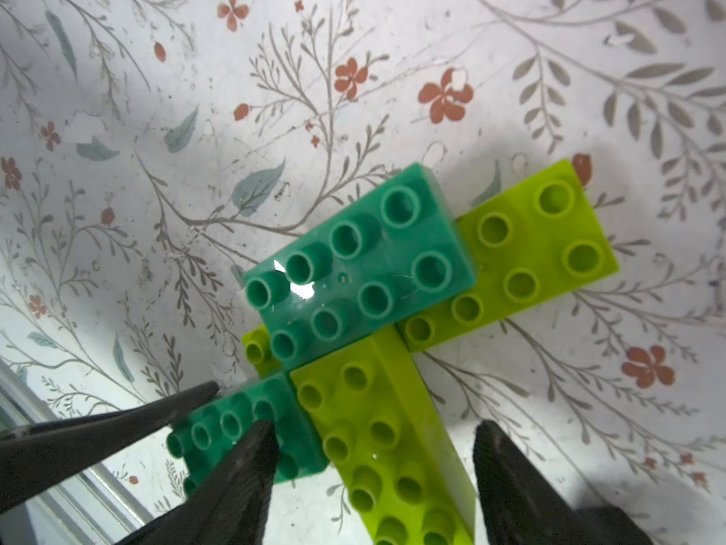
Q: What move in the plane normal to the approach direction makes the tool tip face the lime green brick at (365, 400) head-on? In m, please.
A: left by 0.004; up by 0.015
Q: Depth reading at the lime green brick at (365, 400)? In m, please. Digits only.
A: 0.089
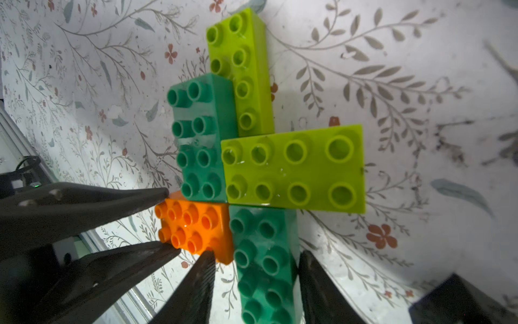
Q: What move in the plane normal to the approach direction makes the tool tip face the orange brick at (195, 222) head-on? In m, please.
A: left by 0.037; up by 0.010
Q: Depth reading at the orange brick at (195, 222)? In m, please. Digits only.
A: 0.106
